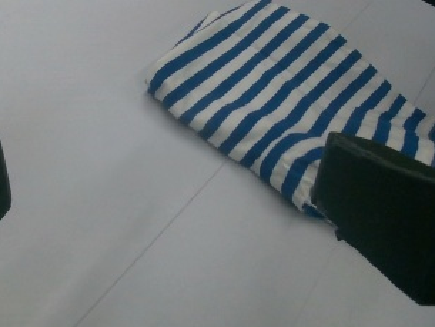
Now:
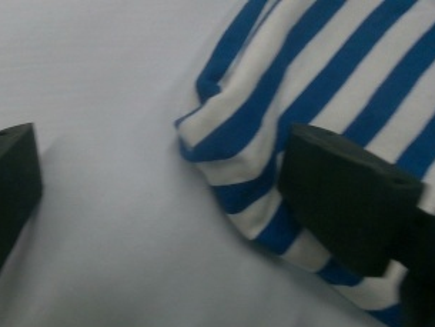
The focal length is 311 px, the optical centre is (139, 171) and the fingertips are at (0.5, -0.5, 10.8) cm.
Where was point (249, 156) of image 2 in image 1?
[169, 82]
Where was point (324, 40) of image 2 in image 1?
[211, 54]
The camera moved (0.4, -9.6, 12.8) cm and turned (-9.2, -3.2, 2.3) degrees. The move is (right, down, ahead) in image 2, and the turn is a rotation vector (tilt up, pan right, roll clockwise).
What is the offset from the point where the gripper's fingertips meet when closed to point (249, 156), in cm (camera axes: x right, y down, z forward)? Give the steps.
In image 1: (169, 82)
Lens distortion: small
Without the rotation = (169, 82) rotated by (9.2, 3.2, -2.3) degrees = (184, 22)
Disparity in y = 22 - 156 = -134 px
Pixels from centre = 22 - 171 = -149 px
Depth = (focal length * move down - pixels from centre * move ahead) / disparity = (311 * (-9.6) - (-149) * 12.8) / (-134) = (-2985.6 - (-1907.2)) / (-134) = -1078.4 / (-134) = 8.0 cm
Right of the camera = (x - centre x) * depth / focal length = (249 - 139) * 8.0 / 311 = 2.8 cm
Down from the camera = (y - centre y) * depth / focal length = (156 - 171) * 8.0 / 311 = -0.4 cm
Offset = (right, down, depth) - fingertips = (2.8, -0.4, 8.0) - (0.5, -0.5, 10.8) = (2.3, 0.1, -2.8) cm
Between the fingers? maybe
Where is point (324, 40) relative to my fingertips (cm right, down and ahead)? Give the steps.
In image 1: (211, 54)
Lens distortion: small
Without the rotation = (211, 54) rotated by (9.2, 3.2, -2.3) degrees = (230, -13)
Disparity in x = 230 - 324 = -94 px
Pixels from centre = 230 - 139 = 91 px
Depth = (focal length * move right - pixels from centre * move ahead) / disparity = (311 * 0.4 - 91 * 12.8) / (-94) = (124.4 - 1164.8) / (-94) = -1040.4 / (-94) = 11.1 cm
Right of the camera = (x - centre x) * depth / focal length = (324 - 139) * 11.1 / 311 = 6.6 cm
Down from the camera = (y - centre y) * depth / focal length = (40 - 171) * 11.1 / 311 = -4.7 cm
Offset = (right, down, depth) - fingertips = (6.6, -4.7, 11.1) - (0.5, -0.5, 10.8) = (6.1, -4.2, 0.3) cm
Between the fingers? no
